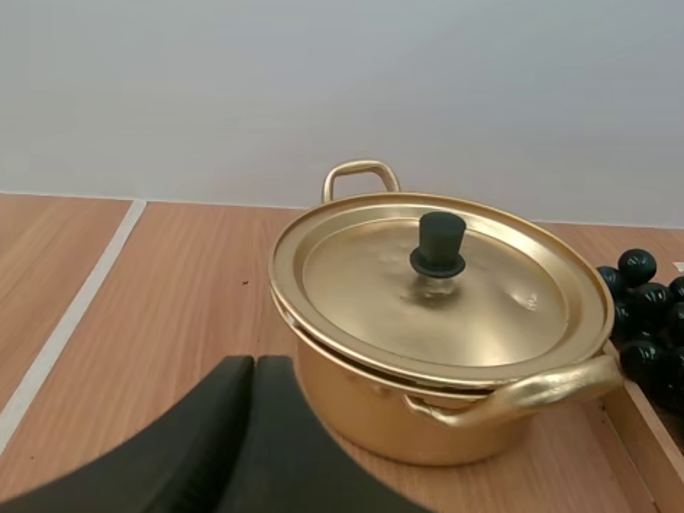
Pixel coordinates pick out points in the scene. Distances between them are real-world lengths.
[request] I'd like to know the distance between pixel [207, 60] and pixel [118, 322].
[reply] 21.1 cm
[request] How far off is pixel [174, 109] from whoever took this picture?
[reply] 44.5 cm
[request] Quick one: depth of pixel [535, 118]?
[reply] 45.8 cm
